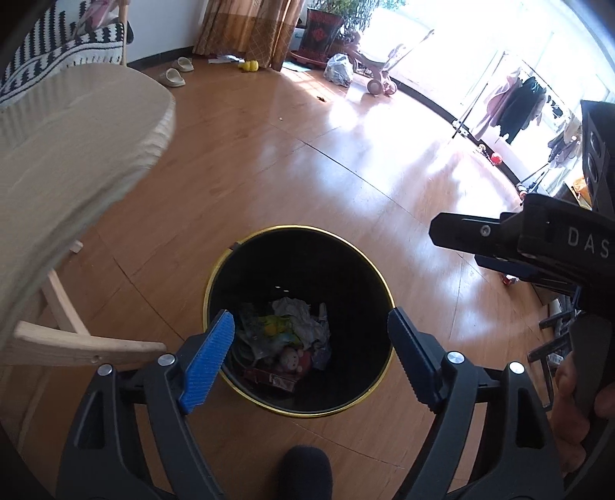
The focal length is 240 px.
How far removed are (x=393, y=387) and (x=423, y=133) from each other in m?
1.741

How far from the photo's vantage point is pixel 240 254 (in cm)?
28.8

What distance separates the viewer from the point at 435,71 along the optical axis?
1.921 meters

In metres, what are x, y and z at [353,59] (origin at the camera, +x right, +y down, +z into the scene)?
(0.433, -1.812, 1.684)

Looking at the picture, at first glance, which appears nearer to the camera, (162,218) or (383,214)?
(162,218)

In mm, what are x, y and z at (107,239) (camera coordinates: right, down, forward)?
(-524, -25, 452)

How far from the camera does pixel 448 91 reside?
2017 mm

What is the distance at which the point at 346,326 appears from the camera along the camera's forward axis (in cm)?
40.2

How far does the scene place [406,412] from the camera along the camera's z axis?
0.448 m

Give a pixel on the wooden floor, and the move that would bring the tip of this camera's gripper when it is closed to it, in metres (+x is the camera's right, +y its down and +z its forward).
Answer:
(308, 154), offset (0.001, -0.397, 0.723)

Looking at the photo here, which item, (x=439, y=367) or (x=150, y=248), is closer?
(x=439, y=367)

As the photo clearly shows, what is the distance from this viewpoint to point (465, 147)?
1833mm

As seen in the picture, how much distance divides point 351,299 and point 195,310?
1.061ft

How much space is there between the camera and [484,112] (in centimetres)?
148.5

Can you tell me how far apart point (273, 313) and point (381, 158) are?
0.890m

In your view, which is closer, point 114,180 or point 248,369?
point 114,180

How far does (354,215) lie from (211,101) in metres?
0.887

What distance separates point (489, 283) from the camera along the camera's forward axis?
80.7 centimetres
